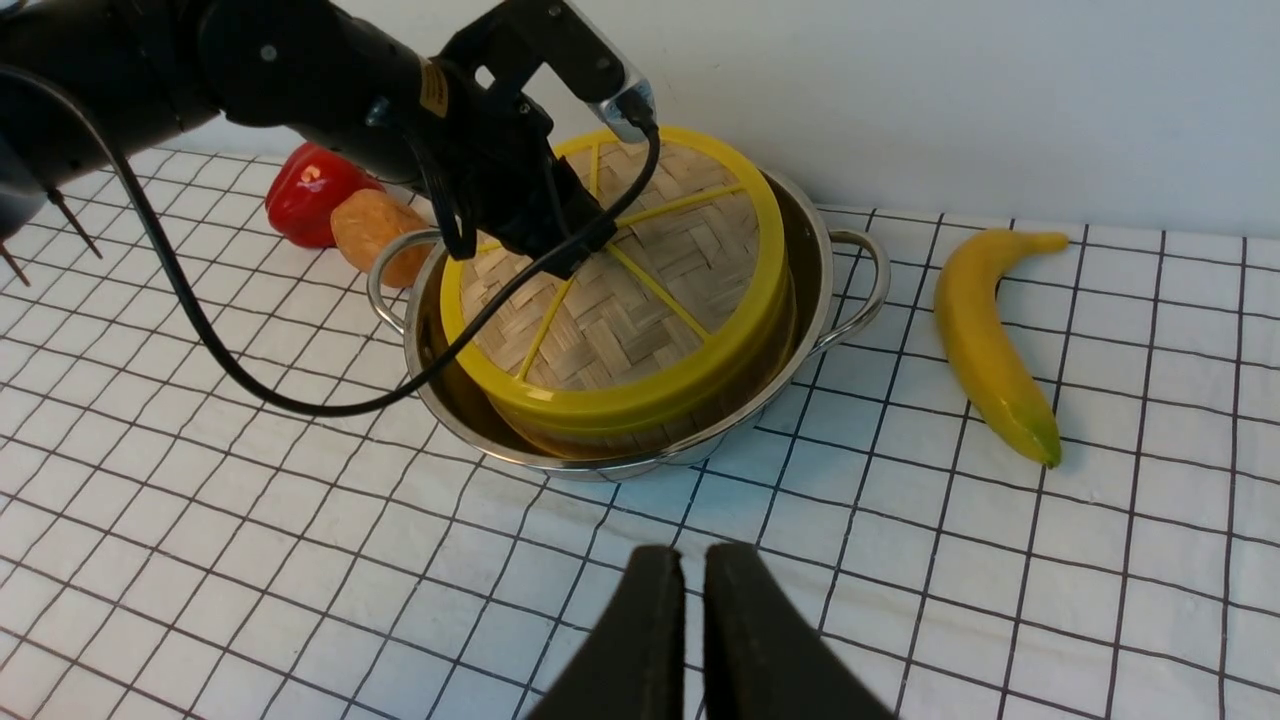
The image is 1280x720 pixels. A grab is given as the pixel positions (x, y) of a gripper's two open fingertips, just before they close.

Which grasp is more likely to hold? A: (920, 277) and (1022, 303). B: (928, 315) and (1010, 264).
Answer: A

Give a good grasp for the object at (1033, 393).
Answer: [[917, 331], [1020, 338]]

